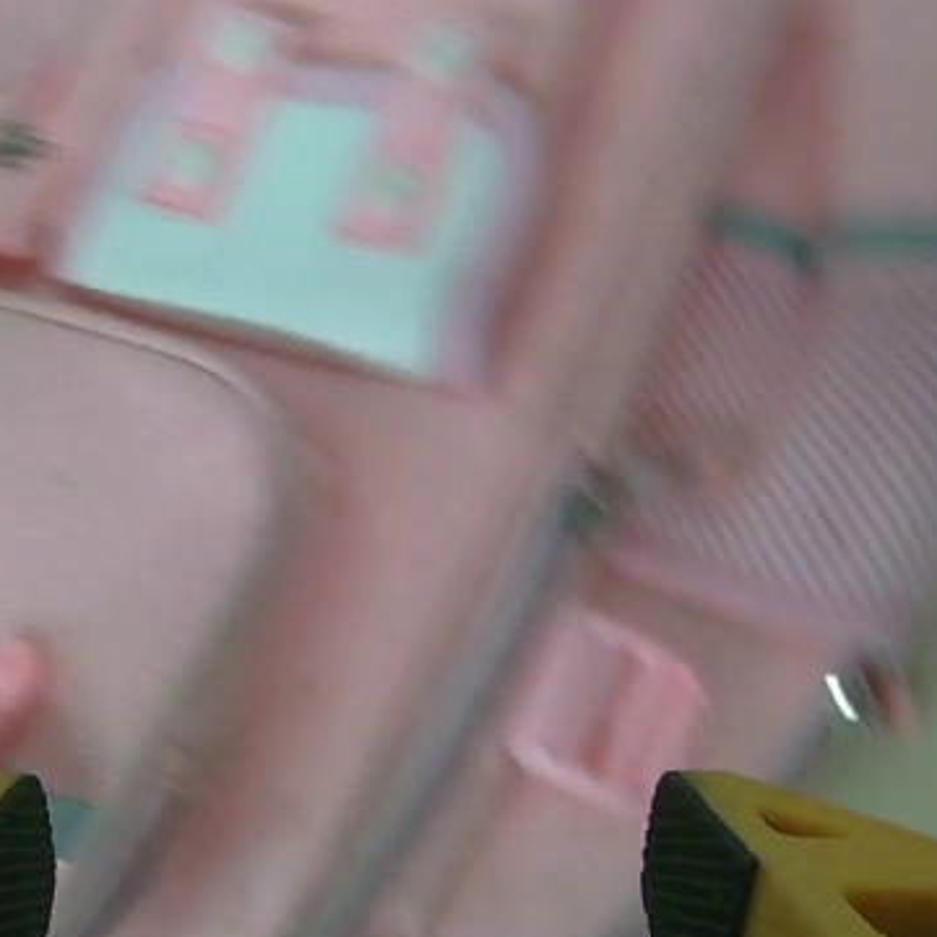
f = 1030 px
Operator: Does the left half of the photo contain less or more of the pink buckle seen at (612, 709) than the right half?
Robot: Less
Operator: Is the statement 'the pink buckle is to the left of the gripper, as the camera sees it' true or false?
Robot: False
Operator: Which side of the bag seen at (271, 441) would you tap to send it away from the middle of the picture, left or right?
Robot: Right
